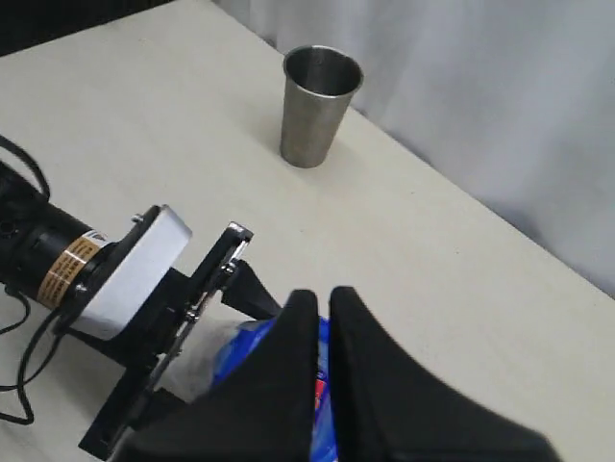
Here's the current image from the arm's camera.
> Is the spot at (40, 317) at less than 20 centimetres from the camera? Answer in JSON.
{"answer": false}
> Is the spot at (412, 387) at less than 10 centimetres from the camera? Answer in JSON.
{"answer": true}
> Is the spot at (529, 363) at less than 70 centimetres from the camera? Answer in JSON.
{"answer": true}
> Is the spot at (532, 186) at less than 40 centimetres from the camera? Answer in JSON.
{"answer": false}
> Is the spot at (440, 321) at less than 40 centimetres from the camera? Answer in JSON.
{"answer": false}
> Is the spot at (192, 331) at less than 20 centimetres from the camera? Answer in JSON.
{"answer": false}
